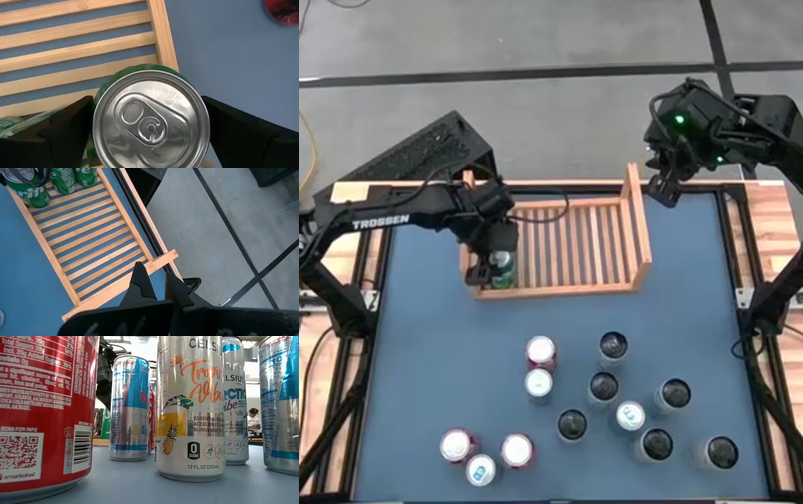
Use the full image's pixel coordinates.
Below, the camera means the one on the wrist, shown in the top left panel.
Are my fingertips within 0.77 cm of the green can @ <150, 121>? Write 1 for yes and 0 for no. 0
